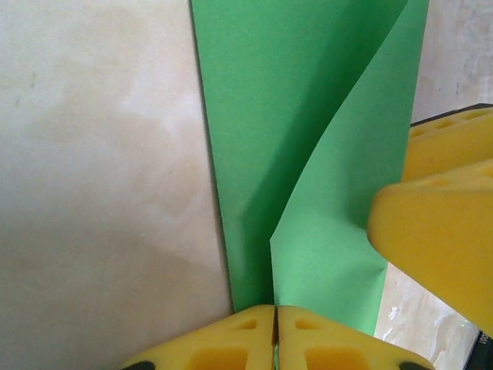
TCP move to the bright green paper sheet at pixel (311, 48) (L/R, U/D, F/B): 0.9 centimeters right / 6.2 centimeters up / 3.4 centimeters forward
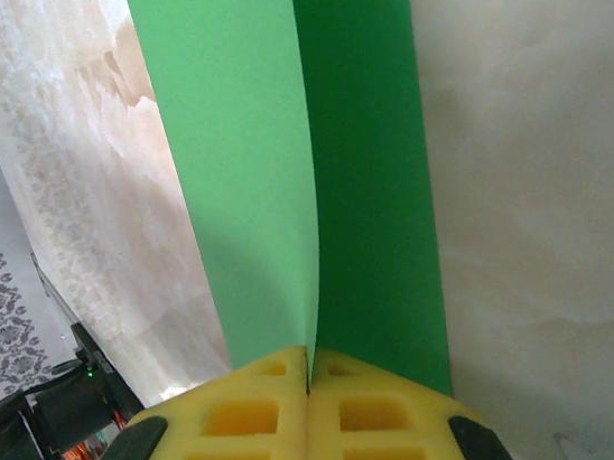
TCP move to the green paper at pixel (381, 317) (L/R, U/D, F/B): 1.6 centimeters right / 1.2 centimeters up / 0.3 centimeters forward
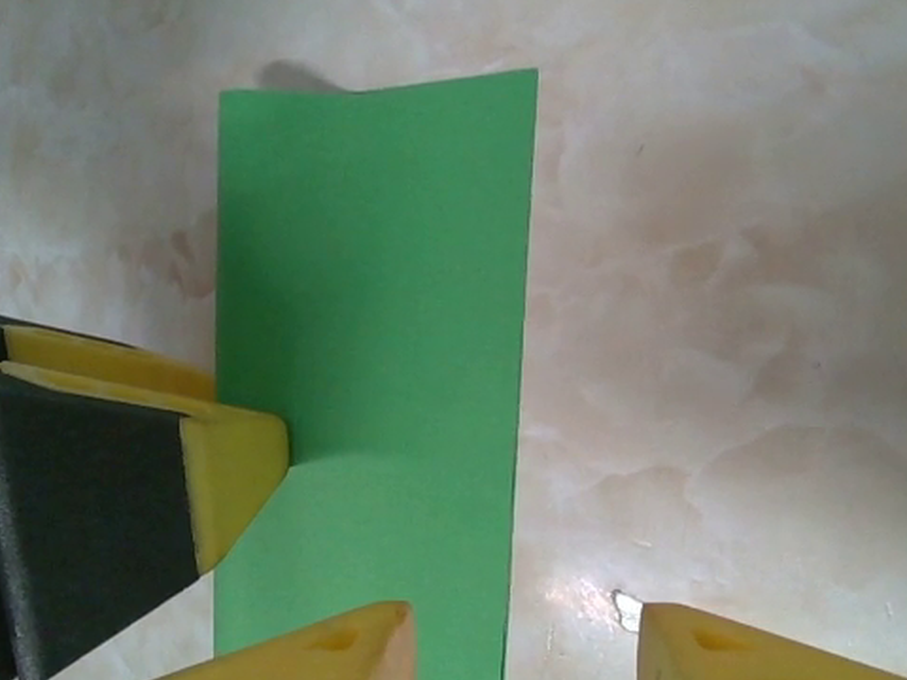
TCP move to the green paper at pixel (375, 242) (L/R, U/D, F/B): 3.5 centimeters left / 2.0 centimeters up / 10.3 centimeters forward
